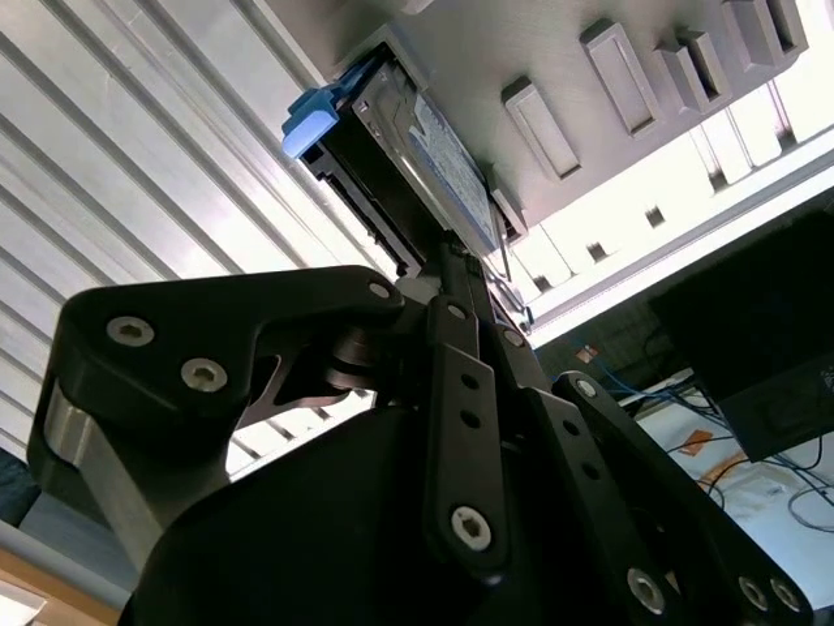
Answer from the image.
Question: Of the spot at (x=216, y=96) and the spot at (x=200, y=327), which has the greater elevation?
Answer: spot at (x=200, y=327)

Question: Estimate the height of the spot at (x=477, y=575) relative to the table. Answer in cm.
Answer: 26.5

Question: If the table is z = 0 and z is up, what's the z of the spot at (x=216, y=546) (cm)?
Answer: 26.6

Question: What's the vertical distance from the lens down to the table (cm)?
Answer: 29.9

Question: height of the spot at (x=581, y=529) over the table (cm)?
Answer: 25.4

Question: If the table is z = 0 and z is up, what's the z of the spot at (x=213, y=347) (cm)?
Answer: 23.5

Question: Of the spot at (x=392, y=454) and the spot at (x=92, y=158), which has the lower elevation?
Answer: spot at (x=92, y=158)

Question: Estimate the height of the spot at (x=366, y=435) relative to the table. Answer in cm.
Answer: 24.2

